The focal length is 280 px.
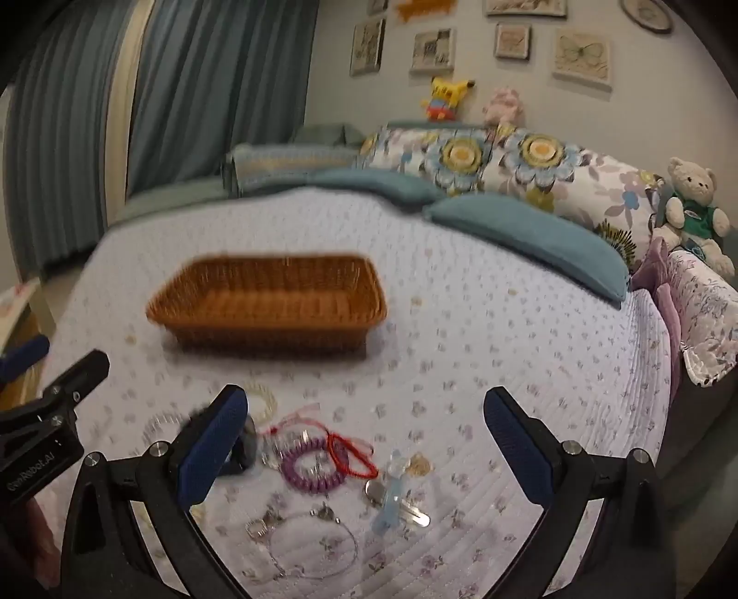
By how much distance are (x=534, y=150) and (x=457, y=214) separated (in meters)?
0.391

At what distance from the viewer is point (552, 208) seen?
69.9cm

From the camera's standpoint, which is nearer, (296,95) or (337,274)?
(337,274)

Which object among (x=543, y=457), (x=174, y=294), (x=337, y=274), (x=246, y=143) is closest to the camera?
(x=543, y=457)

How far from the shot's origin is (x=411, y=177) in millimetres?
917

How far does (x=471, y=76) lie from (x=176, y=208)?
1.730m

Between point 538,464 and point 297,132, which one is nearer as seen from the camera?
point 538,464

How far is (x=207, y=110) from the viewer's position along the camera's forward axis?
1621 mm

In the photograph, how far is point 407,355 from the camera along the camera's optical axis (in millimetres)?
336

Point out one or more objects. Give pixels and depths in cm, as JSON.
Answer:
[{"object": "jewelry", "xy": [318, 461], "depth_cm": 21.2}]

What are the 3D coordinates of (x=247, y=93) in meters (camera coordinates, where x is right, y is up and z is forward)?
(-1.019, 1.810, 1.733)

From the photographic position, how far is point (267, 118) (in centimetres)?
197.5

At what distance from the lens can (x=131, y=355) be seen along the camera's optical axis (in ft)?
0.965

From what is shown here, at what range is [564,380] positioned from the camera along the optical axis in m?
0.287

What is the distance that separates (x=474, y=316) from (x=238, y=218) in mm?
851

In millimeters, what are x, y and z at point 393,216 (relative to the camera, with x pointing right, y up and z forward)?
(80, 284, 862)

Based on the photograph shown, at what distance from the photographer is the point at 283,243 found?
0.664 meters

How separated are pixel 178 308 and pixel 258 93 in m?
2.441
